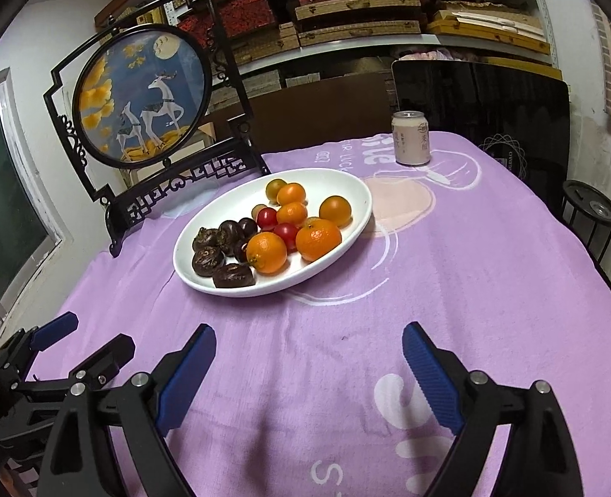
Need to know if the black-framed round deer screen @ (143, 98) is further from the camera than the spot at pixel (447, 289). yep
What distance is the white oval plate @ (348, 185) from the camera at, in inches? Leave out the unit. 13.1
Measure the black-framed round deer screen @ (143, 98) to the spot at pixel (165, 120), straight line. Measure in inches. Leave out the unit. 2.8
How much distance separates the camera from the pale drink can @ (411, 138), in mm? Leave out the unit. 367
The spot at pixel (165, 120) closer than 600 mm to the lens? yep
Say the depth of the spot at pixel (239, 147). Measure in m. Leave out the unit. 0.495
